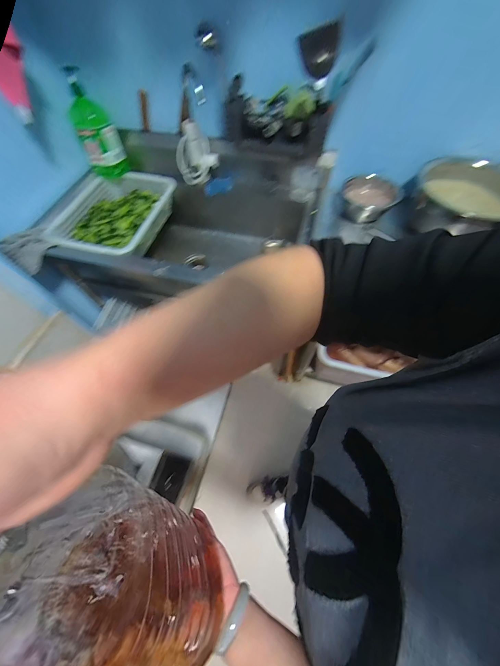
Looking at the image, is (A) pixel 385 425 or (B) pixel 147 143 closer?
(A) pixel 385 425

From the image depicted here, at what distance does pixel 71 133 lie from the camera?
0.954 m

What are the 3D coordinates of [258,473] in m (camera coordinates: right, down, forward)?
(0.047, 0.782, 1.333)

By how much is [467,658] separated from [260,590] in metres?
1.318

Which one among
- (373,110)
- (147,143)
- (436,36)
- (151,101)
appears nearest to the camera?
(436,36)

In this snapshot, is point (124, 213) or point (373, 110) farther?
point (124, 213)

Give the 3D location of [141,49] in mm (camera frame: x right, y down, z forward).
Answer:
(-356, -932, 788)

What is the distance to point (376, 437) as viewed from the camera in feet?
0.644

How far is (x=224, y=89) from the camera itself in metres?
0.788

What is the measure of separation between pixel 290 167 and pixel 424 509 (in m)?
1.079

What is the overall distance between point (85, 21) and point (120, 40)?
0.106 meters

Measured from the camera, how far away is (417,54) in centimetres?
38.5

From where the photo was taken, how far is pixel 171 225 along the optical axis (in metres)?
1.128

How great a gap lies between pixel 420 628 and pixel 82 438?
222mm

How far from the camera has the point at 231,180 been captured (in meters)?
1.037

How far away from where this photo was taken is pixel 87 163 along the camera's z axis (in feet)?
3.372

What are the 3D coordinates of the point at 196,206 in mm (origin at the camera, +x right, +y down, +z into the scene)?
(-240, -566, 1078)

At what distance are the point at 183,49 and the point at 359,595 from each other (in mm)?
1243

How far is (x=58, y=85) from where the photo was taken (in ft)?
2.859

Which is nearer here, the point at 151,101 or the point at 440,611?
the point at 440,611

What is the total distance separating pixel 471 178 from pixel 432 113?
0.313 metres

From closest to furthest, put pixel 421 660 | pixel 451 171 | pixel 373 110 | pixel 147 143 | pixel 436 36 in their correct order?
pixel 421 660 < pixel 436 36 < pixel 373 110 < pixel 451 171 < pixel 147 143

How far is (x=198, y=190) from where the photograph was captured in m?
1.010
